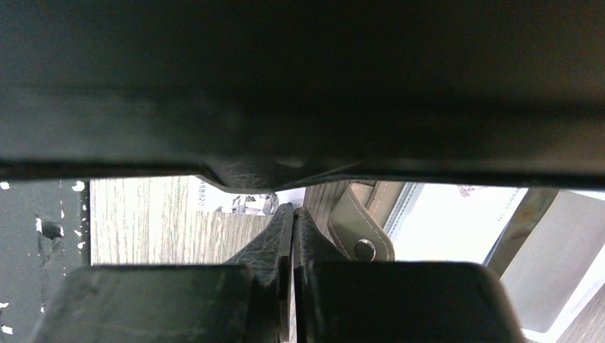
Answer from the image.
> Verify: the surface at (266, 205) has smaller depth from the camera than the surface at (316, 301).
No
> camera to the surface at (575, 226) distance pls
[centimeters] Digits only.
17.2
> Depth to the surface at (217, 302), please. [centimeters] Digits only.
3.2
> Tell me if the surface at (93, 224) is farther away than the surface at (575, 225).
No
